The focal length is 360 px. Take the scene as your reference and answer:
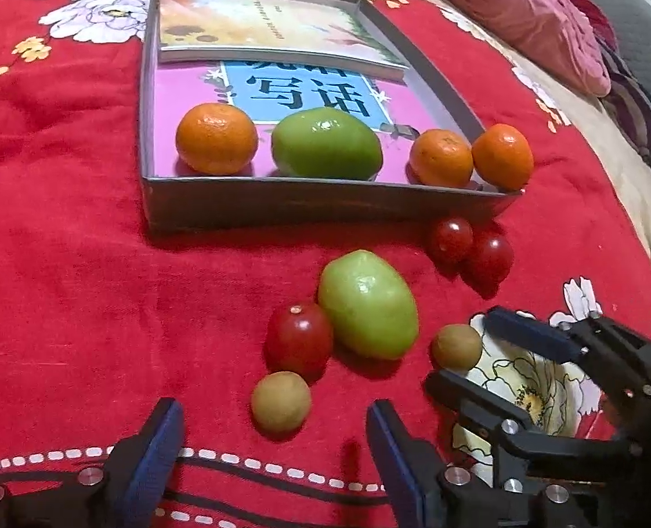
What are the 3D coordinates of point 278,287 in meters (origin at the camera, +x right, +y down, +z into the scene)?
(-0.021, 0.010, 0.155)

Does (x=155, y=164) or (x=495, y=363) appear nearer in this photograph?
(x=155, y=164)

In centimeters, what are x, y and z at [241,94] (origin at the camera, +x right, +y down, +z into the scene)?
(-5.0, -11.1, 20.9)

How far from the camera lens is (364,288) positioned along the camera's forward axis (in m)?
0.146

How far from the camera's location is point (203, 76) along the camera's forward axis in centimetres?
20.8

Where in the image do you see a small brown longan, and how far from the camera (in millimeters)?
[281,401], 125 millimeters

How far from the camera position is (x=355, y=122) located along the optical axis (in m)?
0.166

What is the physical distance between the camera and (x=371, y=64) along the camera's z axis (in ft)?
0.881

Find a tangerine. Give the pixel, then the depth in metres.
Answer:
(217, 137), 0.148 metres

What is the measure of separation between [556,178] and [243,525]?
1.312 feet

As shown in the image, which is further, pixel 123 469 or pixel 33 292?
pixel 33 292

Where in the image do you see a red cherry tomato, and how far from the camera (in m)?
(300, 339), 0.136 m

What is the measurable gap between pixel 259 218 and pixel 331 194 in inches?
1.36

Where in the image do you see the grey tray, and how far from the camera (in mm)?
[322,203], 165 mm

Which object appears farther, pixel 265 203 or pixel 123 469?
pixel 265 203

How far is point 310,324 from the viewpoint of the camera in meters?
0.139

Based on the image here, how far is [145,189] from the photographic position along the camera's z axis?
0.125 metres

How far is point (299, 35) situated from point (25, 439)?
32.9cm

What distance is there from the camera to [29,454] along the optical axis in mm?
87

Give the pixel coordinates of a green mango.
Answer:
(368, 305)

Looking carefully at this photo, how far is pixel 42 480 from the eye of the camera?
8.4 centimetres

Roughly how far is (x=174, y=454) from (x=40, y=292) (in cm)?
8.8
